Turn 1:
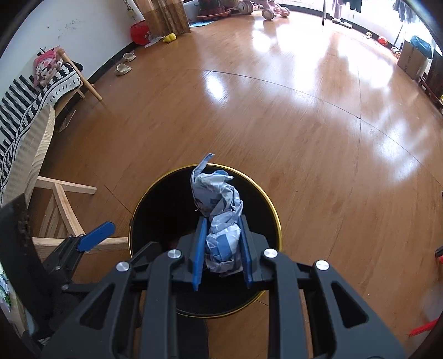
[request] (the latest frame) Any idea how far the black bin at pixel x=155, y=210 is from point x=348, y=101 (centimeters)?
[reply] 92.3 cm
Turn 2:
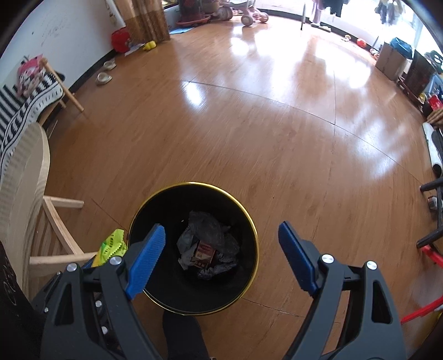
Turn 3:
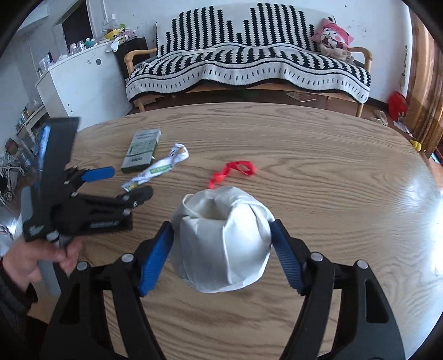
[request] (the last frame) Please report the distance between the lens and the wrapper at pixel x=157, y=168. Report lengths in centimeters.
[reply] 24.1 cm
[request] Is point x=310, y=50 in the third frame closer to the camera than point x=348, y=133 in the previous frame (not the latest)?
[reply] no
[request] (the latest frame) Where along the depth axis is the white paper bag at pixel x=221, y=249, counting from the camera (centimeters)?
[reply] 8.8 cm
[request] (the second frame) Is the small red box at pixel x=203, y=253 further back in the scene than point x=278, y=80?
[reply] no
